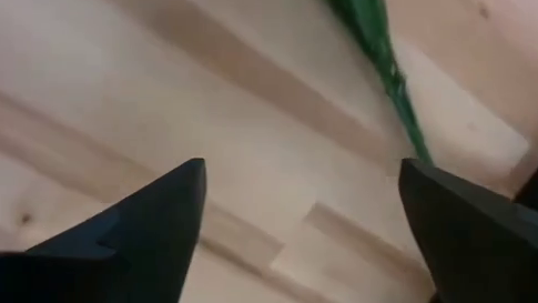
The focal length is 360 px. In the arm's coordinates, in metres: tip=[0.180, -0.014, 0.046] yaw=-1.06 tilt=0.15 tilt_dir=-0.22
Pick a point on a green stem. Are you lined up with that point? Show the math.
Green stem: pixel (369, 9)
Where the gripper would land: (285, 119)
Gap right in the image ≈ 0.039 m
Gap up in the image ≈ 0.051 m
Image right, in the arm's axes = (cos(yaw), sin(yaw)) = (cos(-1.06), sin(-1.06)) = (0.489, -0.872)
Image up, in the arm's axes = (-sin(yaw), cos(yaw)) = (0.872, 0.489)
Move = gap right × image right + gap up × image up = 0.039 × (0.489, -0.872) + 0.051 × (0.872, 0.489) = (0.064, -0.009) m
New position = tip + move = (0.180, -0.014) + (0.064, -0.009) = (0.244, -0.023) m
Distance to move = √(0.064² + (-0.009)²) = 0.065 m
Lined up (within 0.02 m)? 0.065 ≥ 0.02, so no
